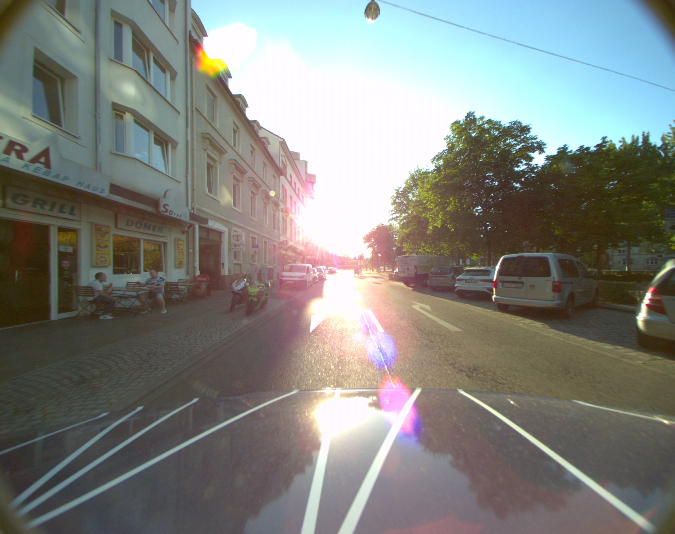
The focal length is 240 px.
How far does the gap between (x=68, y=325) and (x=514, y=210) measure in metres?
19.0

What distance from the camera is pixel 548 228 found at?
1506 cm

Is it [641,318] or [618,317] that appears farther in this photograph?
[618,317]

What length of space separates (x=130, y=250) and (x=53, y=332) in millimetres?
4682

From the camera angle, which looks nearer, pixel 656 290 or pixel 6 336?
pixel 656 290

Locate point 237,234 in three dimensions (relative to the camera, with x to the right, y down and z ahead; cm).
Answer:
(-624, -215, 1457)

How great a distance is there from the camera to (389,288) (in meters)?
17.6

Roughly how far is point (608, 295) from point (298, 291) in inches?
577

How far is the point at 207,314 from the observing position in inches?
328

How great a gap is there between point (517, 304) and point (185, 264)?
12368mm

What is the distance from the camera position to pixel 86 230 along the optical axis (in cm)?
654

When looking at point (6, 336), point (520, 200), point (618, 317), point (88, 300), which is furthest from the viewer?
point (520, 200)

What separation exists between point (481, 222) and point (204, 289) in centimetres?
1483

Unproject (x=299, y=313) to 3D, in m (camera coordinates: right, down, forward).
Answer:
(-1.45, 1.64, 8.83)

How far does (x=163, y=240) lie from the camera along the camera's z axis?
944cm

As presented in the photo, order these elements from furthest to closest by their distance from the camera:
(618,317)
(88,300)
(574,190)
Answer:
1. (574,190)
2. (618,317)
3. (88,300)

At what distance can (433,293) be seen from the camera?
45.1 feet

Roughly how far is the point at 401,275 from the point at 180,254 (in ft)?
45.0

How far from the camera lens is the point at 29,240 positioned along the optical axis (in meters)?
9.46

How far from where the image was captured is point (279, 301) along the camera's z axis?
1157cm

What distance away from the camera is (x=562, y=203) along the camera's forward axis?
12.5 meters

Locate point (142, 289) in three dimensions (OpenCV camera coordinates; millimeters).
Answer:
(-6191, 626, 7472)

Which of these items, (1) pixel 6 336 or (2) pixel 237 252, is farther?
(2) pixel 237 252
